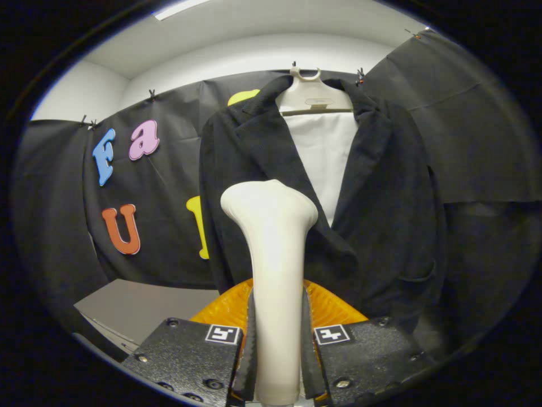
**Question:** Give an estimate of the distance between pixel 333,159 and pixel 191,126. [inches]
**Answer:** 29.1 inches

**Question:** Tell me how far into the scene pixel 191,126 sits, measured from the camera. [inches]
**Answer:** 28.2 inches

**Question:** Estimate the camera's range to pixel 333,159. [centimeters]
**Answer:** 24.6 centimeters

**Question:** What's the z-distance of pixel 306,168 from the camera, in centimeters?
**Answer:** 25.3 centimeters

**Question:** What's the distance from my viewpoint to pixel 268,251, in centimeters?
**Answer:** 12.1 centimeters

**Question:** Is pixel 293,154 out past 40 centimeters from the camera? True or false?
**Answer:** false

